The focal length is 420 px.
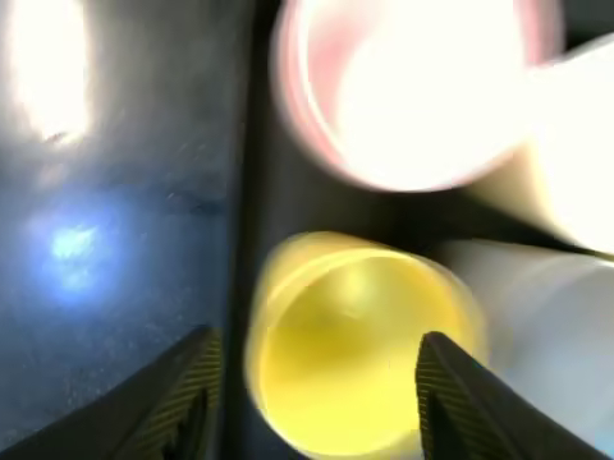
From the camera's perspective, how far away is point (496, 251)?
19.4 cm

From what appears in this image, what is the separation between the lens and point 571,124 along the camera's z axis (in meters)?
0.141

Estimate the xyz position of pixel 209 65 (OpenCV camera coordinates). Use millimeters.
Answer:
(-44, -74, 185)

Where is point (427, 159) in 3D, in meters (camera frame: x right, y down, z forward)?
(0.037, -0.022, 0.127)

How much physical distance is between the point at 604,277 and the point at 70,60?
0.231 meters

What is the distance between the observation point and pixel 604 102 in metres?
0.141

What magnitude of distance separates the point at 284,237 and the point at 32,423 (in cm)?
15.1

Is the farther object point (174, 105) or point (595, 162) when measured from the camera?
point (174, 105)

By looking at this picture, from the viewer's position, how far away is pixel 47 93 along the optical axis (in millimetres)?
174

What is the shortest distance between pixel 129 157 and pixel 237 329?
9.6 cm

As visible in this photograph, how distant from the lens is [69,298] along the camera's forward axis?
18.9cm

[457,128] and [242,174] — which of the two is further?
[242,174]

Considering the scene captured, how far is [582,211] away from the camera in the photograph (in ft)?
0.484

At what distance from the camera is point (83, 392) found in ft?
0.647

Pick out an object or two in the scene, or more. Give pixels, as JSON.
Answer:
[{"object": "yellow cup", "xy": [346, 345]}]

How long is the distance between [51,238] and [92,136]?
0.163 ft

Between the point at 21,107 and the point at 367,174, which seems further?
the point at 21,107

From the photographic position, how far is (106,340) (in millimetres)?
196
